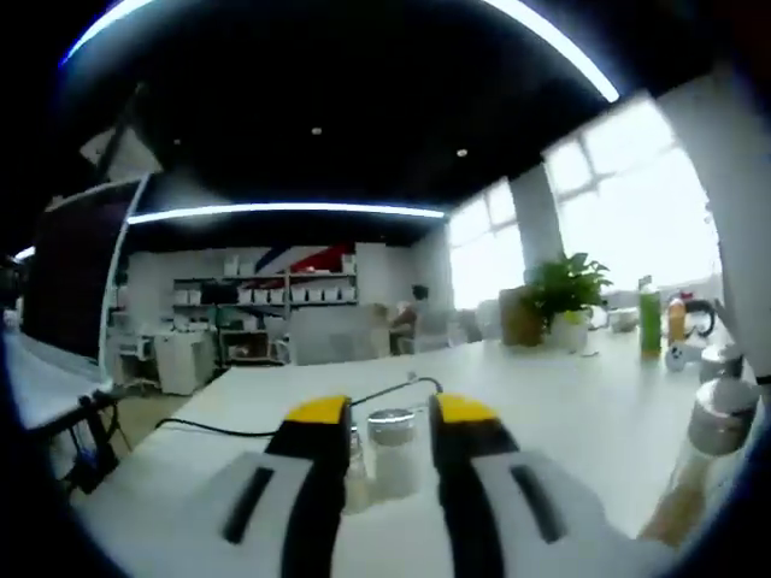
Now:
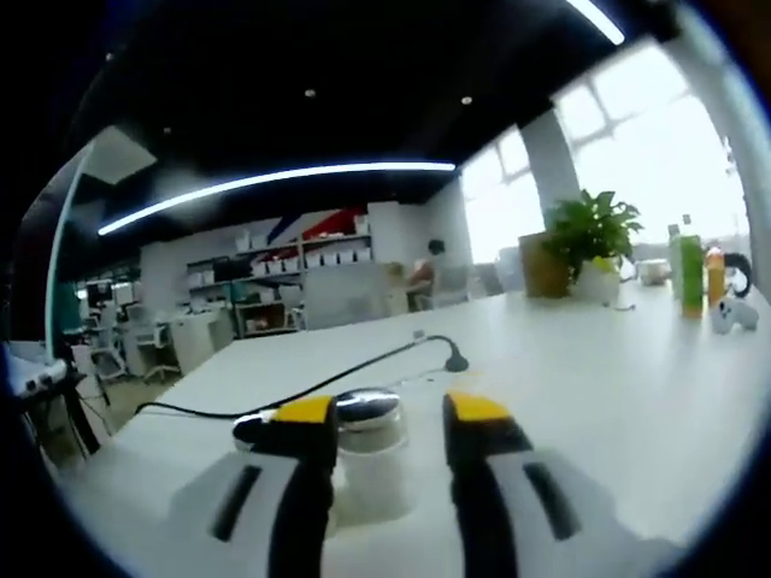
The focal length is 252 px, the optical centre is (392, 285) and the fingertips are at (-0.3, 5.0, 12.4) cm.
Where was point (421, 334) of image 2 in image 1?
[413, 375]
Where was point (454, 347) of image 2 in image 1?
[440, 388]
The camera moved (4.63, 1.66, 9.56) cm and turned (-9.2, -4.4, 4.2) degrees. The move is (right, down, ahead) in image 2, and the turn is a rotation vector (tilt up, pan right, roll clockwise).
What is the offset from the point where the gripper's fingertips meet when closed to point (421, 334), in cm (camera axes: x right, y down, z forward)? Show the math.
Same point in image 1: (413, 375)
Lens distortion: too large to triangulate
Depth ~ 35.5 cm
Right of the camera = (x - centre x) * depth / focal length = (421 - 392) * 35.5 / 252 = 4.1 cm
Down from the camera = (y - centre y) * depth / focal length = (334 - 285) * 35.5 / 252 = 6.9 cm
From the fingertips = (right, down, depth) - fingertips = (4.1, 6.9, 35.5) - (-0.3, 5.0, 12.4) = (4.4, 1.9, 23.1) cm
Is that point where the fingertips would close? no
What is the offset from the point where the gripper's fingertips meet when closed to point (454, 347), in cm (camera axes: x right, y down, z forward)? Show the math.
Same point in image 1: (440, 388)
Lens distortion: too large to triangulate
Depth ~ 36.1 cm
Right of the camera ~ 9.4 cm
Down from the camera ~ 9.2 cm
From the fingertips = (right, down, depth) - fingertips = (9.4, 9.2, 36.1) - (-0.3, 5.0, 12.4) = (9.7, 4.2, 23.7) cm
Is that point where the fingertips would close? no
